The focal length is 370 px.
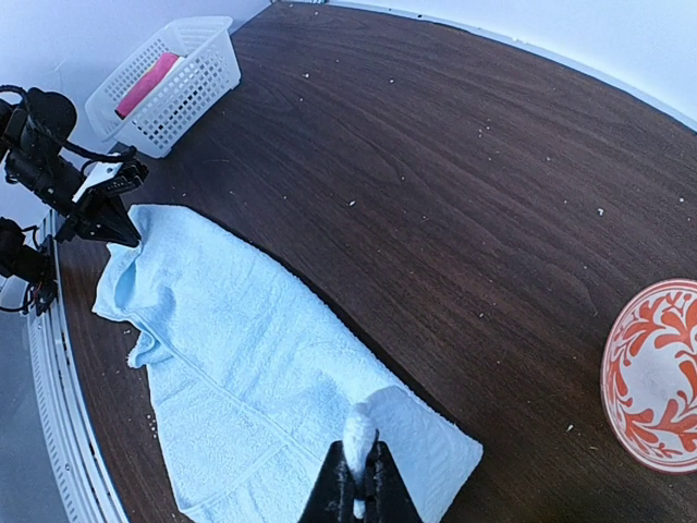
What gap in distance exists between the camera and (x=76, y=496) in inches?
12.10

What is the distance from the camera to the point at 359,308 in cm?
29.8

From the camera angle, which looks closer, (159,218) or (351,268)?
(351,268)

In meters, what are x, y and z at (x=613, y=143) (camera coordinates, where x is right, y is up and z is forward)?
(0.245, 0.110, 0.277)

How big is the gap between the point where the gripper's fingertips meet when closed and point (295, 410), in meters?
0.202

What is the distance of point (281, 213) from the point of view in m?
0.373

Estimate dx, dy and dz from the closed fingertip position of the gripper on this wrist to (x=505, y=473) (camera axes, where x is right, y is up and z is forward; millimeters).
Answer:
(101, -90, 114)

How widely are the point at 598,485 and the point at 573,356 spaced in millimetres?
95

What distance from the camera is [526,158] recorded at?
303 mm

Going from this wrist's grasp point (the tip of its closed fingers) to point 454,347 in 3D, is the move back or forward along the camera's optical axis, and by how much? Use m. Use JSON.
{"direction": "forward", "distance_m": 0.166}

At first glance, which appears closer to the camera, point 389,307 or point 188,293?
point 389,307

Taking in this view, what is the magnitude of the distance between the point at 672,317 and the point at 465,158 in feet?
0.736

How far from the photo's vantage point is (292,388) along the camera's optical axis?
28.7cm

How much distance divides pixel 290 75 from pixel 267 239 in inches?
11.03

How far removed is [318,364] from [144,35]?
2.555 ft

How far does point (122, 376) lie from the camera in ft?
1.184

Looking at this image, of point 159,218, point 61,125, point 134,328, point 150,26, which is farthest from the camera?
point 150,26

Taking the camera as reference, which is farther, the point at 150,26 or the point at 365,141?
the point at 150,26

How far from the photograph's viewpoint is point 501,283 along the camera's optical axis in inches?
10.44

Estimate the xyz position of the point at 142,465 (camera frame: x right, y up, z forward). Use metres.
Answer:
(-0.222, -0.216, 0.301)

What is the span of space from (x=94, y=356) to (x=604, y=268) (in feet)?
1.879

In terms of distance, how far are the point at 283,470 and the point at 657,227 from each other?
36.4cm

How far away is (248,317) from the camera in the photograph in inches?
12.96

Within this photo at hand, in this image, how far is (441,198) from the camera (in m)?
0.315

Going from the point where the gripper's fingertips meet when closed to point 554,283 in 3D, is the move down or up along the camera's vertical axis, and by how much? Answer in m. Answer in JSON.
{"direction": "up", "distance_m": 0.036}

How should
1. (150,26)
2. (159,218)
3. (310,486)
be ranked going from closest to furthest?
(310,486) → (159,218) → (150,26)

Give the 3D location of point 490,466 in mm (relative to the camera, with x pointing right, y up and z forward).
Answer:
(93, -141, 212)
